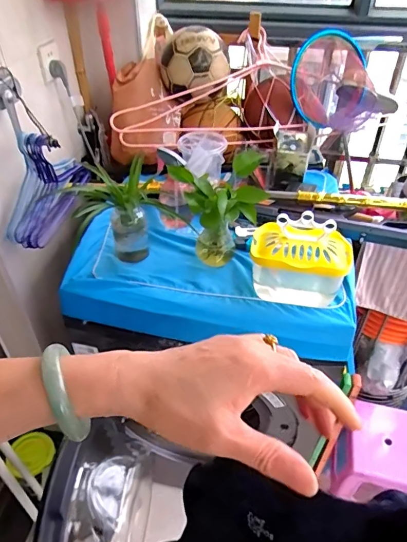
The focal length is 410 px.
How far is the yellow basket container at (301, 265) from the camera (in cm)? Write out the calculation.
Opposite edges: (249, 255), (353, 256)
Physical size ≈ 19.8 cm
Size in the image = √((353 − 249)² + (256 − 255)²) = 104 px
Distance from the camera = focal length × physical size / size in the image = 410 × 19.8 / 104 = 78.1 cm
